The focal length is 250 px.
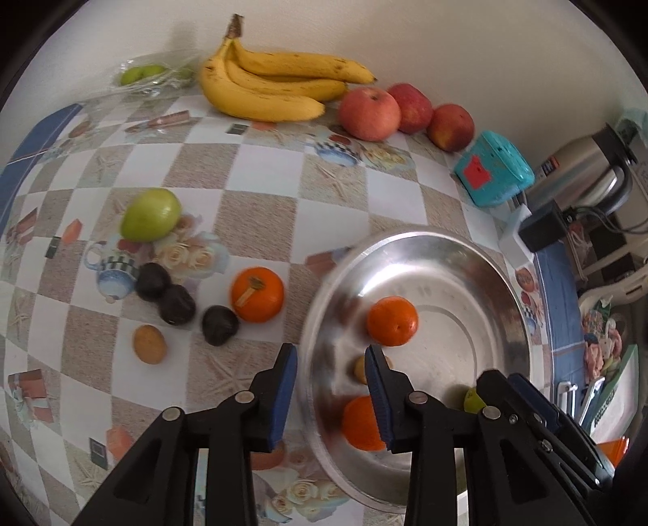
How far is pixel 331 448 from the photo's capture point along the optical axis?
13.1 centimetres

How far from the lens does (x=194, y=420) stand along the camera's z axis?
2.64 inches

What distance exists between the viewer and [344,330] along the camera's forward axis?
180 mm

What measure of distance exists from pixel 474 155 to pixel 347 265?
9.93 inches

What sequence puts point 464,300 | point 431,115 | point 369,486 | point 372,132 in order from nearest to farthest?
point 369,486, point 464,300, point 372,132, point 431,115

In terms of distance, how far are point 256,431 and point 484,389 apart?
13.3 centimetres

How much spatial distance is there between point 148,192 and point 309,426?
198 mm

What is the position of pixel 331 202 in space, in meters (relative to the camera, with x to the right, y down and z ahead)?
(0.003, -0.075, 0.218)

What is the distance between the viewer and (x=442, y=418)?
0.06 m

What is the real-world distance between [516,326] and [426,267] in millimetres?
122

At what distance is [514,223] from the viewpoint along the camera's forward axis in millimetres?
264

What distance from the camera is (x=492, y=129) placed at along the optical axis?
332 mm

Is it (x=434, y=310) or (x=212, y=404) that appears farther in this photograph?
(x=434, y=310)

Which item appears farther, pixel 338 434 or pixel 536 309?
pixel 536 309

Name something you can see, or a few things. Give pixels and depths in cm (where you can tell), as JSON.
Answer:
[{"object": "open", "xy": [392, 321], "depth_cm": 16.3}, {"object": "steel basin", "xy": [478, 267], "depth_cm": 21.1}, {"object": "tabletop", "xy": [149, 344], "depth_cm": 12.6}, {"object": "clear bag", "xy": [142, 75]}]

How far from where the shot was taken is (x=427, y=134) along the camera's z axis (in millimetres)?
309

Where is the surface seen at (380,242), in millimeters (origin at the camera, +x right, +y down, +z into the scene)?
(38, -31, 177)

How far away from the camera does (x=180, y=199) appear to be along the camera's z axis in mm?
184
